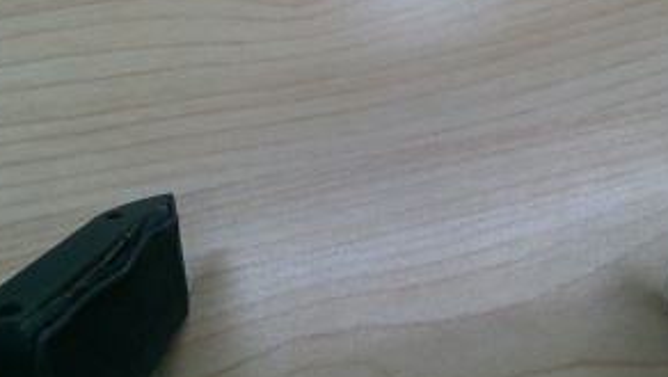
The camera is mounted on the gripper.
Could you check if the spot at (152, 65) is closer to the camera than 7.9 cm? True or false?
false
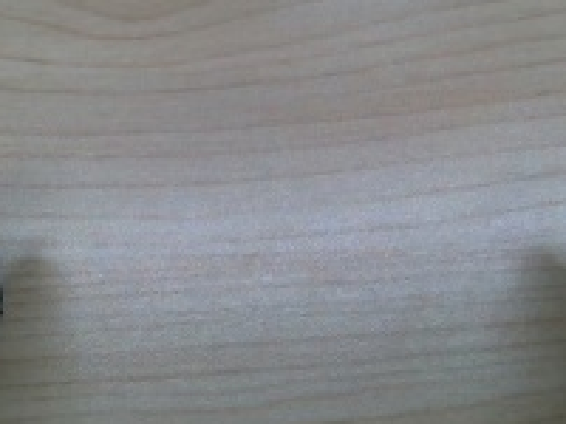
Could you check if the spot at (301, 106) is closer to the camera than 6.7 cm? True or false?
false
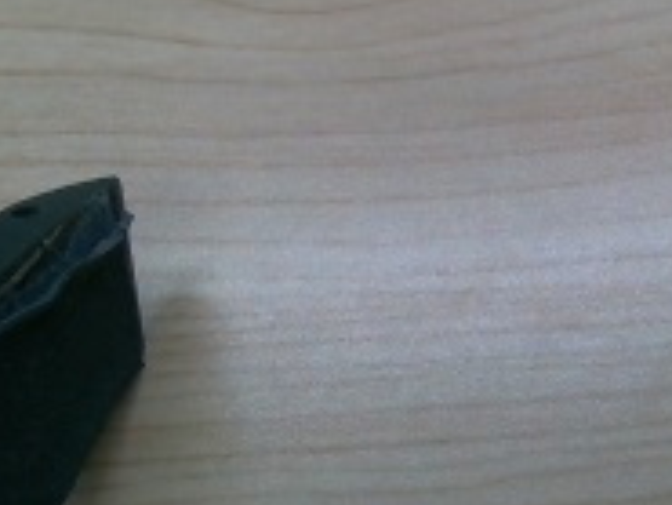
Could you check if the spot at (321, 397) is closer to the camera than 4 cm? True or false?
false
